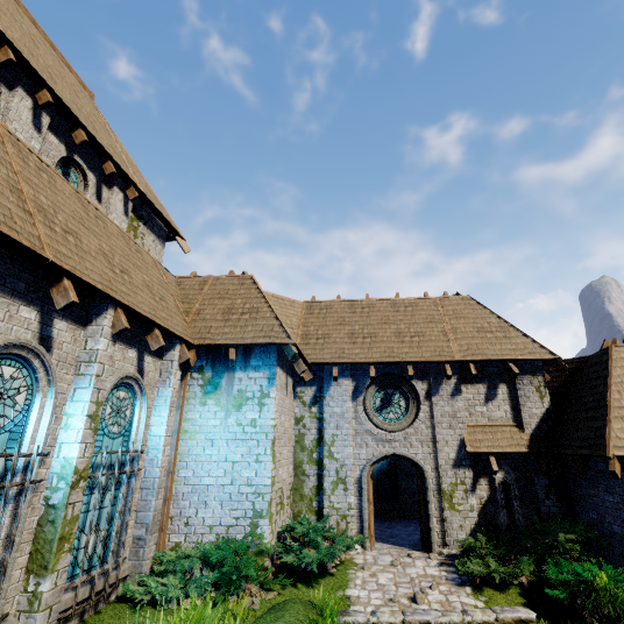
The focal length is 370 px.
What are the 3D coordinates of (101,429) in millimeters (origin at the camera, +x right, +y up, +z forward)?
(-4474, -2496, 8297)

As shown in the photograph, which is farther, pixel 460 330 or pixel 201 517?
pixel 460 330

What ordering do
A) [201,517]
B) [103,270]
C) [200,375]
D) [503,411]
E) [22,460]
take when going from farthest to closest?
1. [503,411]
2. [200,375]
3. [201,517]
4. [103,270]
5. [22,460]

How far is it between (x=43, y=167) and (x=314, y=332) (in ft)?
32.2

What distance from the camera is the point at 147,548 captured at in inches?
356

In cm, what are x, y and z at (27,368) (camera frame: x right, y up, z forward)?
(-475, -94, 651)

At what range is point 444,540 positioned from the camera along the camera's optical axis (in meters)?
11.7

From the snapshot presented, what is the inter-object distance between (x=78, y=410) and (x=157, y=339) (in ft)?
8.04

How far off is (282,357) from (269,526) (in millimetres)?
4577

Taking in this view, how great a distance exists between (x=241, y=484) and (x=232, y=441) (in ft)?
3.75

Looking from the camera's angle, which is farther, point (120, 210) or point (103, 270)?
point (120, 210)

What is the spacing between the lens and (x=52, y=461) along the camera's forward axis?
22.7 ft

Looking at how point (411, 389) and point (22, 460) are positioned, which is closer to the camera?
point (22, 460)

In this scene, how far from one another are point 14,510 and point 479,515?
1199 cm

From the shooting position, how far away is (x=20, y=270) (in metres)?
6.29

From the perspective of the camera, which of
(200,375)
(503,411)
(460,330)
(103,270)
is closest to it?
(103,270)

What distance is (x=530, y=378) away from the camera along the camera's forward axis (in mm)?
12789

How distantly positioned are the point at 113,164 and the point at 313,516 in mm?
13512

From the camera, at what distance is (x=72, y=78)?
14.7 meters

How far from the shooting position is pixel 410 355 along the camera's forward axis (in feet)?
44.0

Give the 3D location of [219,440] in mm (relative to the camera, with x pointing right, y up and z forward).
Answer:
(-2580, -3620, 10792)

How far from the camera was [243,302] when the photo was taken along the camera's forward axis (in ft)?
42.1

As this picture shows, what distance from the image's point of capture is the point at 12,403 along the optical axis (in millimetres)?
6244
